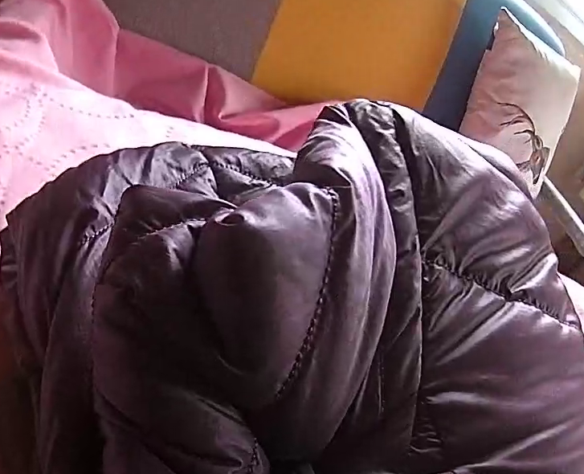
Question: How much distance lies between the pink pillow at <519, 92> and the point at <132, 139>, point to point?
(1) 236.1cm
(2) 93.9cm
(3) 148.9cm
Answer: 2

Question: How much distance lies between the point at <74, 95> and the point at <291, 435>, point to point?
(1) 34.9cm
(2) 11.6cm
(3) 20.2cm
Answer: 1

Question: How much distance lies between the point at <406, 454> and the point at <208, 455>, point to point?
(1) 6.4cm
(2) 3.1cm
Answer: 1

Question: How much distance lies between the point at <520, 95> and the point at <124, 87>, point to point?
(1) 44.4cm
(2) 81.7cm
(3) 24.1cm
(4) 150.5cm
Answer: 2

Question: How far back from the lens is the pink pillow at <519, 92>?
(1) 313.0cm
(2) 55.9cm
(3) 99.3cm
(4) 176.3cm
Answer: 3

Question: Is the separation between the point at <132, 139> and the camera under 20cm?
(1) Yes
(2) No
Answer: 2

